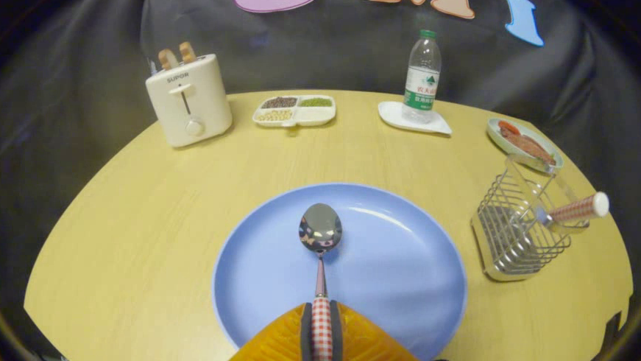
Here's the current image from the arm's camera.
From the camera's viewpoint, is point column 225, row 332 closer in than point column 496, row 139? yes
Depth estimate for point column 341, row 131, please. Use a full sentence. Point column 341, row 131 lies at roughly 42.1 centimeters from the camera.
I'd like the distance from the camera to point column 391, row 300. Use a full sentence. Point column 391, row 300 lies at roughly 16.5 centimeters from the camera.
closest to cam between point column 137, row 308 and point column 497, row 64? Use a full sentence. Between point column 137, row 308 and point column 497, row 64, the one that comes first in depth is point column 137, row 308.
camera to point column 324, row 310 distance pls
Use a full sentence. In camera coordinates, point column 324, row 310 has a depth of 11.7 centimeters.
How far from point column 391, row 300 is point column 496, row 139? Use a full sentence. The distance from point column 496, row 139 to point column 391, row 300 is 44.2 centimeters.
